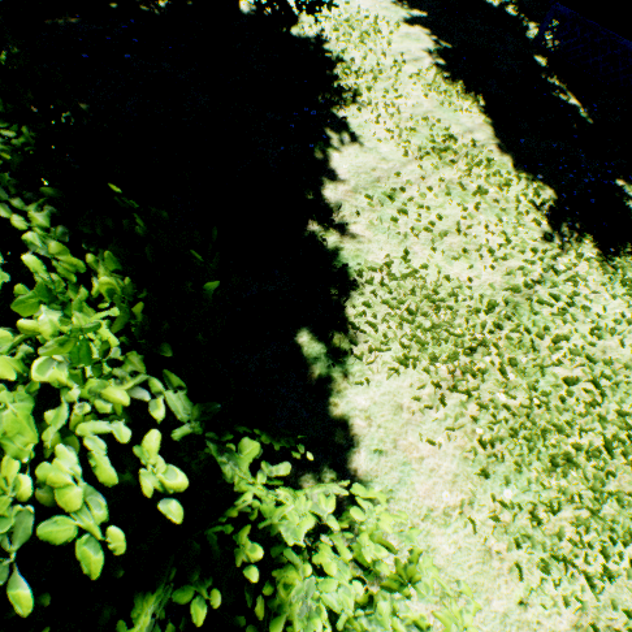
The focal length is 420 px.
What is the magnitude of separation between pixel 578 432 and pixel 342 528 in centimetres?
280

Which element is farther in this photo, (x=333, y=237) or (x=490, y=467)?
(x=333, y=237)

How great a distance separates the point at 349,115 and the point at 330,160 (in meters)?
1.46

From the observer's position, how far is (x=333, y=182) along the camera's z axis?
592 centimetres

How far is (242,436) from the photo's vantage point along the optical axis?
3.68 m

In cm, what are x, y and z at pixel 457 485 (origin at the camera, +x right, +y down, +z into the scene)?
(130, 154, 385)

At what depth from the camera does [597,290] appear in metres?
5.86

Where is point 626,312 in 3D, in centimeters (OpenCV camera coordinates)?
(434, -6, 572)

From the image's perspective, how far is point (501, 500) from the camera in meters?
3.80

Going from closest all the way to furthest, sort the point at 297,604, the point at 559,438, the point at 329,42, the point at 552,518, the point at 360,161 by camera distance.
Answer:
the point at 297,604
the point at 552,518
the point at 559,438
the point at 360,161
the point at 329,42

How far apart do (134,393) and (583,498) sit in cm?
441

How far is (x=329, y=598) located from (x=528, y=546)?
3008mm

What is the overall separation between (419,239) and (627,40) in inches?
375

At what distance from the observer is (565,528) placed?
384 cm

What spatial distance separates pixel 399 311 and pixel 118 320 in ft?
13.0

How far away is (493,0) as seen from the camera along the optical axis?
13011 millimetres

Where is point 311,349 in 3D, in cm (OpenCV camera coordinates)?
(-4, 33, 431)

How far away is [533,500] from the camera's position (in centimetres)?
393

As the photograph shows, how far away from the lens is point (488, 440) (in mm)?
4151

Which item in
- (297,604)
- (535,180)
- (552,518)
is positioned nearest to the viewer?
(297,604)

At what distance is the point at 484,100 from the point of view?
8592mm

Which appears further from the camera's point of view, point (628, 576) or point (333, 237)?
point (333, 237)

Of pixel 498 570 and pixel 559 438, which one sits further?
pixel 559 438
